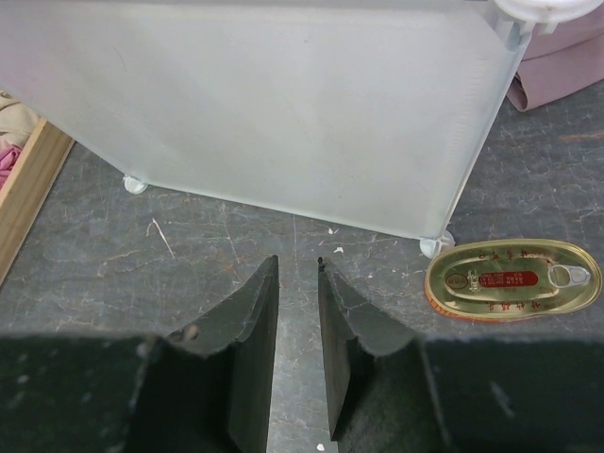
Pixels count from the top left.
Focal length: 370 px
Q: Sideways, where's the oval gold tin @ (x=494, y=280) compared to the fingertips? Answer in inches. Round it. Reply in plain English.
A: Just about 7 inches right.
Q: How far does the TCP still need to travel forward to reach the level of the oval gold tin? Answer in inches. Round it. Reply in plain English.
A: It's 4 inches.
